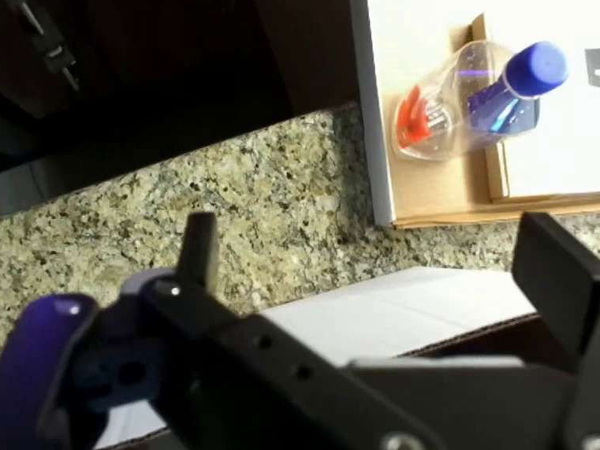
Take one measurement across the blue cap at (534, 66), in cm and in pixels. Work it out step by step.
Real span ≈ 2.8 cm
Opposite edges: (524, 49), (548, 90)
Span in pixels = √((548 − 524)² + (90 − 49)²) = 48 px
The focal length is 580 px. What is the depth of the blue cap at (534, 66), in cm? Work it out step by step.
Distance from the camera = focal length × real span ÷ span in pixels = 580 × 2.8 ÷ 48 = 33.8 cm
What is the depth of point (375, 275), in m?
0.498
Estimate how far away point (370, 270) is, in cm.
49.8
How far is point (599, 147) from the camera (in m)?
0.503
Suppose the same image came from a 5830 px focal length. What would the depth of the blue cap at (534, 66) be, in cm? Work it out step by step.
Distance from the camera = focal length × real span ÷ span in pixels = 5830 × 2.8 ÷ 48 = 340.1 cm
